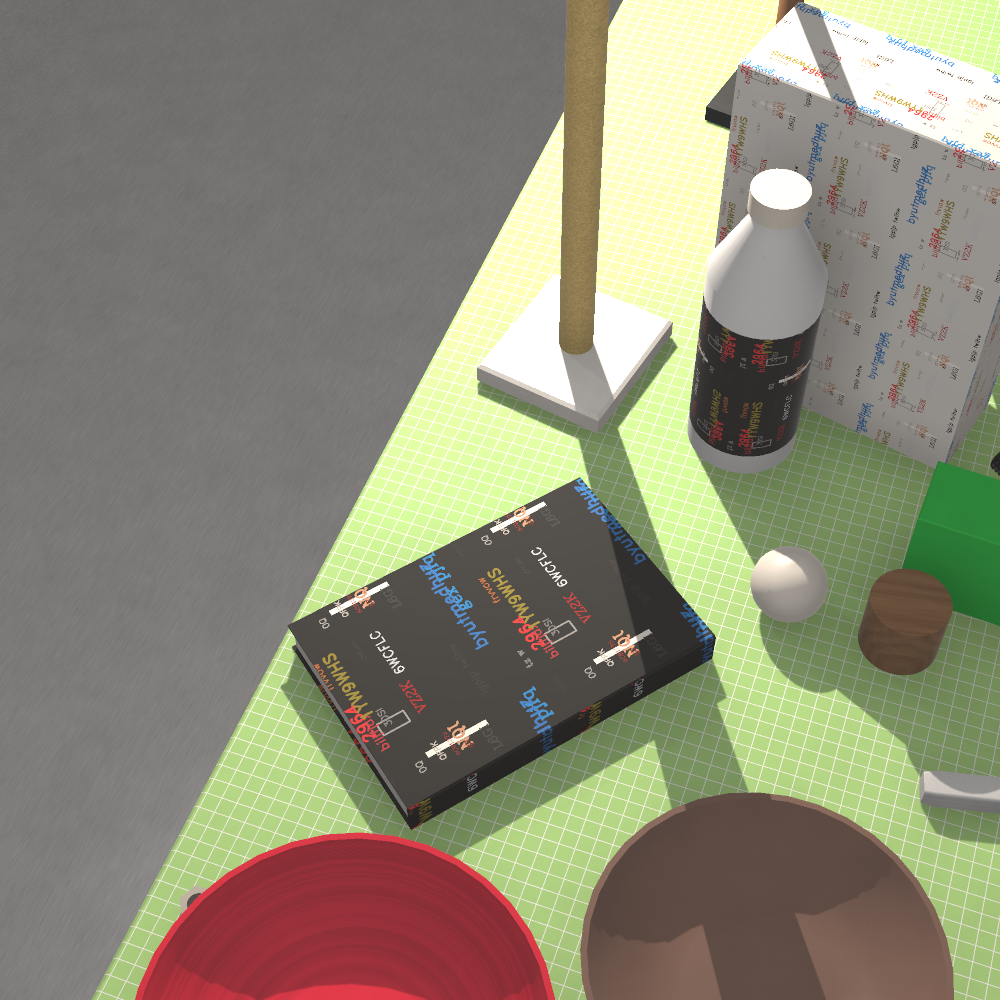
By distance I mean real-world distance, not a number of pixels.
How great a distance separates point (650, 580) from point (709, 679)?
6.0cm

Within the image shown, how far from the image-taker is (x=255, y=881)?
71.5cm

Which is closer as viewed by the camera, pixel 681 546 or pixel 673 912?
pixel 673 912

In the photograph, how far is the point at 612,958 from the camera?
704mm

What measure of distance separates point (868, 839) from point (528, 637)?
195mm

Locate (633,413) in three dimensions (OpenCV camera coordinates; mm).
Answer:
(78, -51, 927)

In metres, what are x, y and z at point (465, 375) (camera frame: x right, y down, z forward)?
(-0.021, -0.074, 0.947)

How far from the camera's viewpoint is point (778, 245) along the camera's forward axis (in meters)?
0.78

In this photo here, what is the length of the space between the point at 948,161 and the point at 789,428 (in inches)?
7.28

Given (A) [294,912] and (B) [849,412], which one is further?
(B) [849,412]

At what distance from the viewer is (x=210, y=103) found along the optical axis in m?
2.25

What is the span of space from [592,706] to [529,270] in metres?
0.33

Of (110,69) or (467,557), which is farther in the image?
(110,69)

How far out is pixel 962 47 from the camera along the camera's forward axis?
44.78 inches

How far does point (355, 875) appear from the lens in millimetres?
725

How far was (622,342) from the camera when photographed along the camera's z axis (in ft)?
3.09

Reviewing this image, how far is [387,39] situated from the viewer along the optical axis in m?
2.34

